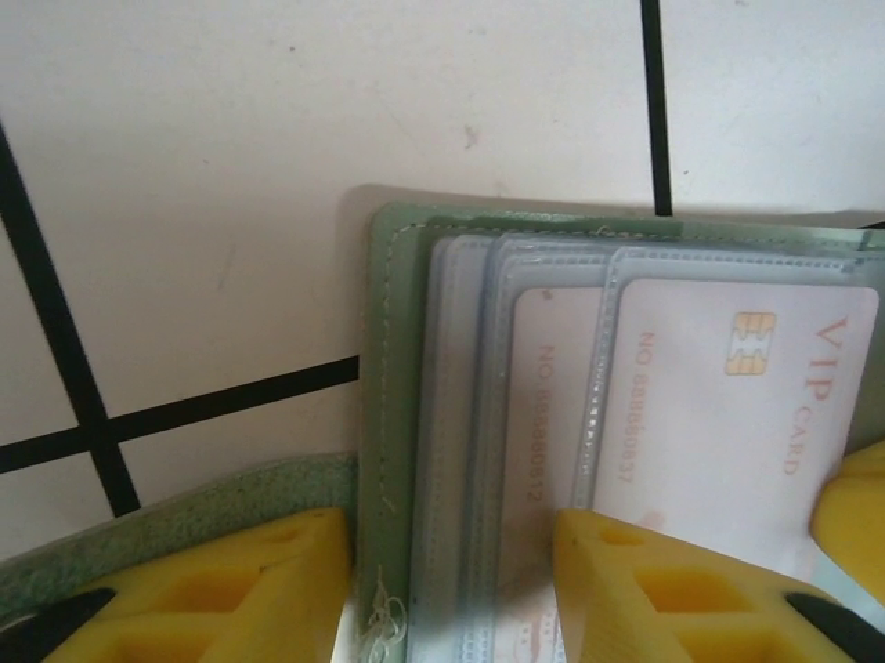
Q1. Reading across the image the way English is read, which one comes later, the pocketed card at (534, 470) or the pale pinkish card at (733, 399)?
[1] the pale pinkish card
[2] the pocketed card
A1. 1

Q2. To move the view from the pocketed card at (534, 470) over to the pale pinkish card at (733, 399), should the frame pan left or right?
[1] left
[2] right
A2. 2

